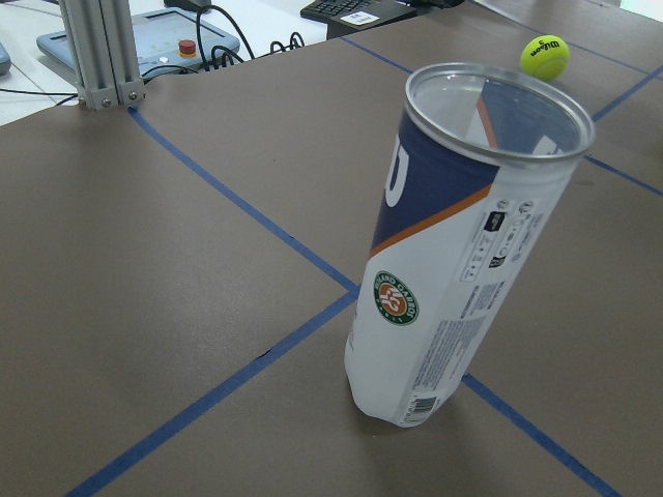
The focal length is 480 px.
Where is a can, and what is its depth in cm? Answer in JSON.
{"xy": [455, 260], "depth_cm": 20.0}
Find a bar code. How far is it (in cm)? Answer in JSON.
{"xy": [415, 409], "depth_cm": 28.8}
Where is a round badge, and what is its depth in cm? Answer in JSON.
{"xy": [396, 299], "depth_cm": 23.1}
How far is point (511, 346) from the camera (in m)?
0.374
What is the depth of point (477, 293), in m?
0.213
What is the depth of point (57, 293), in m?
0.358
